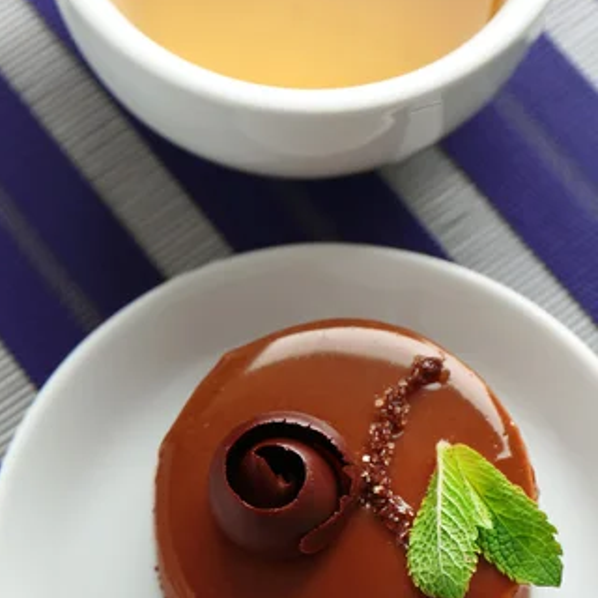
Estimate how far from the lens point column 531, row 559 is. Measure in inches. Round it.
Approx. 17in.
Based on this photo, what's the distance between point column 6, row 397 and the chocolate cake at column 331, row 526 (inches)? Round it.
Approx. 4in.
How far apart, point to point, are point column 327, row 262 and point column 348, row 466 (inches)? Round it.
Approx. 2in.
Looking at this photo, what's the depth of the chocolate rose garnish at column 283, row 484 (inches)? Round it.
Approx. 16in.
How far away does the green mint sprig at column 479, row 527 sit from the point where this was shot (inches)? Round it.
Approx. 17in.
